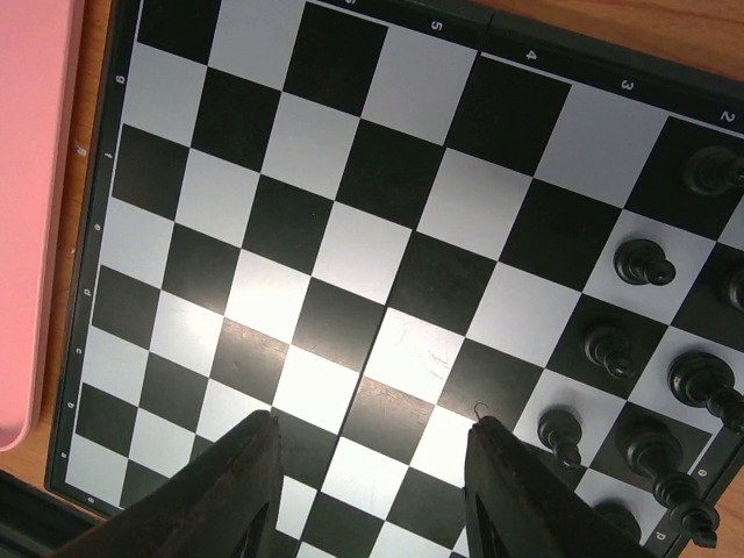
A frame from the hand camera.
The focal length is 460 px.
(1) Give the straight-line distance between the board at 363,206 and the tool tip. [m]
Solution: Approximately 0.097m.
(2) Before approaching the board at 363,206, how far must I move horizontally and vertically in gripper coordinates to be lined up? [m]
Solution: Left: 0.006m / up: 0.022m.
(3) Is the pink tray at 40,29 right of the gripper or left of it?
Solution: Left.
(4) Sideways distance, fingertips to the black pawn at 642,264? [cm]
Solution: Right: 8.3cm.
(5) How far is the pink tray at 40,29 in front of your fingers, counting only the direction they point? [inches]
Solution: Approximately 5.9in.
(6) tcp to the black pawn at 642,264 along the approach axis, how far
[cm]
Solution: Approximately 6.1cm.
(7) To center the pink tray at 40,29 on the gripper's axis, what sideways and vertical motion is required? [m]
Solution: Left: 0.149m / up: 0.084m.
